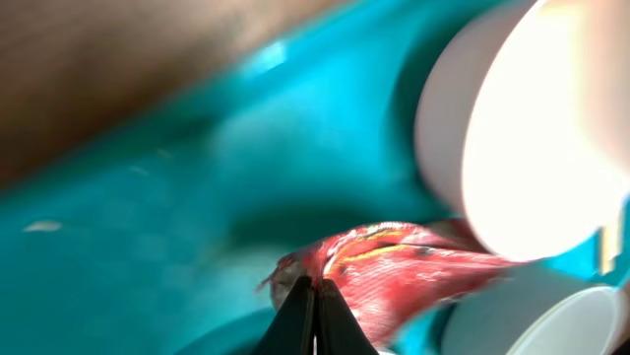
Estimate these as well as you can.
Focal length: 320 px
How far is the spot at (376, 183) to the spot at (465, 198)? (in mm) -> 48 millimeters
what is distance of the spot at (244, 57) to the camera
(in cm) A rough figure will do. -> 13 centimeters
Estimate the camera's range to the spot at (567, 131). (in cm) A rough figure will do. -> 16 centimeters
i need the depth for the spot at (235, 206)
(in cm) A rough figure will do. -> 14 centimeters
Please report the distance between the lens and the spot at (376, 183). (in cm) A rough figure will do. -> 17 centimeters
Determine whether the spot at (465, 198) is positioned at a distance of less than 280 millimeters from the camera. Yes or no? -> yes
